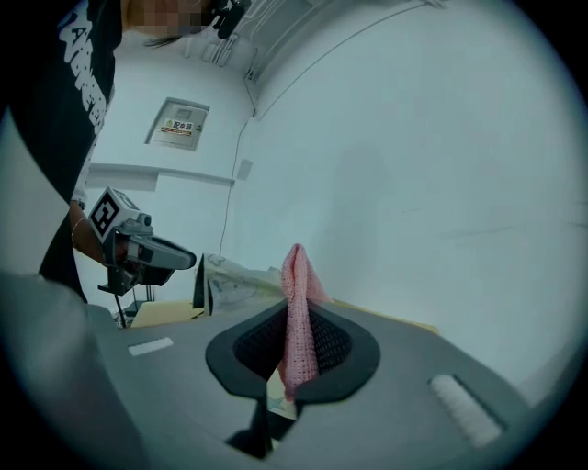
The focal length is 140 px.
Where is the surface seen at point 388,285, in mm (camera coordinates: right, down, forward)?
(262, 151, 339)

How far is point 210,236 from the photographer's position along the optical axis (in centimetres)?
108.5

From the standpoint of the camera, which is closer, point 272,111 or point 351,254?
point 351,254

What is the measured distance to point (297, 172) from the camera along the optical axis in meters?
0.671

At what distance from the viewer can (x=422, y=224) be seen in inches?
10.97

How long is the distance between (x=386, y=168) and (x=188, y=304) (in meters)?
0.726

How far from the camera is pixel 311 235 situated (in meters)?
0.582

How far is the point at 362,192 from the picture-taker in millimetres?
413

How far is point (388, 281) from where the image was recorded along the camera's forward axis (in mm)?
340

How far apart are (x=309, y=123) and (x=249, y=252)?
0.930 m

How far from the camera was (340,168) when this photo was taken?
48.1 centimetres

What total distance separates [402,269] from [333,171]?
412 millimetres

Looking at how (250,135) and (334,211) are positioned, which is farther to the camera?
(250,135)

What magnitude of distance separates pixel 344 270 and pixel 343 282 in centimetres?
4.4

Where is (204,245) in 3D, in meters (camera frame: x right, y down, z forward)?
(-0.783, 0.114, 1.052)

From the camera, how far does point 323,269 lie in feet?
1.721

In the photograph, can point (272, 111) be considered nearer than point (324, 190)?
No
